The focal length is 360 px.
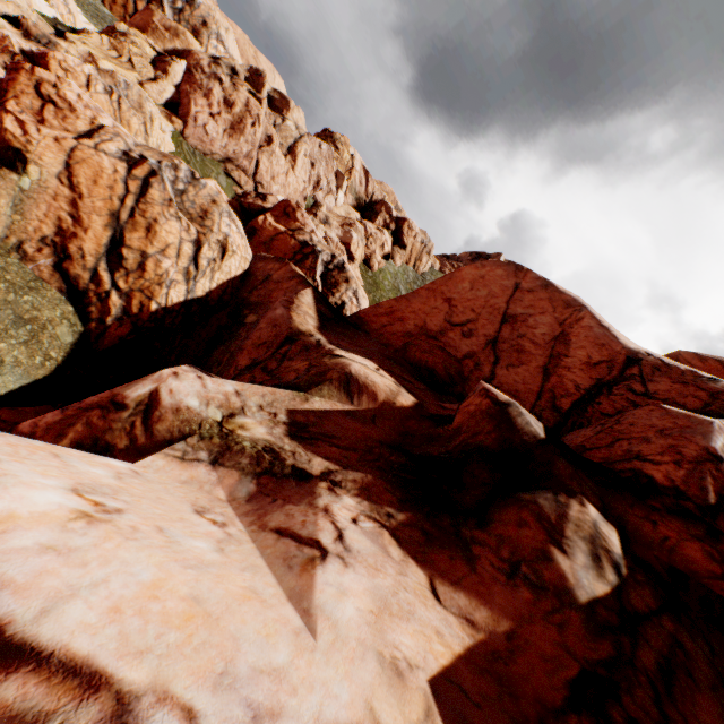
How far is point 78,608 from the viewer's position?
3.15 meters

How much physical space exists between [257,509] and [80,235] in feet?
49.1

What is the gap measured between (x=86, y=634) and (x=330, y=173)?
149 feet

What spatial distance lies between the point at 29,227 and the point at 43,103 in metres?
5.67

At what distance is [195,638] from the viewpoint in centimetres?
346

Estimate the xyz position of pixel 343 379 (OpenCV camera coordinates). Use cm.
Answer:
(-65, 61, 1256)

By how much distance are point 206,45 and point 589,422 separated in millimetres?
92411

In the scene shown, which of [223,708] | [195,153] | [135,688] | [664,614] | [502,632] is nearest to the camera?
[135,688]

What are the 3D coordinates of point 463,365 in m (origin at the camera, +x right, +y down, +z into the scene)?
(6.07, 0.24, 21.69)

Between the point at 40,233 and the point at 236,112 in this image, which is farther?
the point at 236,112

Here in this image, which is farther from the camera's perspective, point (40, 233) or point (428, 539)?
point (40, 233)

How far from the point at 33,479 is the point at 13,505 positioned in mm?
633

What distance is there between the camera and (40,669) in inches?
104

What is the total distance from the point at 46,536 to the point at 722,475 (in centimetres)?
1435

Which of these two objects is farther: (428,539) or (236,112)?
(236,112)

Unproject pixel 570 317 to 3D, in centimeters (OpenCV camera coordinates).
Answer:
(1157, -248, 2006)

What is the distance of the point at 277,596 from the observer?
481 cm

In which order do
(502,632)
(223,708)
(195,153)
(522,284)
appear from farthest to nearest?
(195,153)
(522,284)
(502,632)
(223,708)

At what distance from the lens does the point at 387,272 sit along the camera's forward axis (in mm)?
49781

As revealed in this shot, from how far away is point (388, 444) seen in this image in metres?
11.6

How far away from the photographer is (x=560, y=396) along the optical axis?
1759 centimetres

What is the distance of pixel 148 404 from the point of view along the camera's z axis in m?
8.82

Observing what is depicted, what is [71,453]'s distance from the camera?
19.7 ft
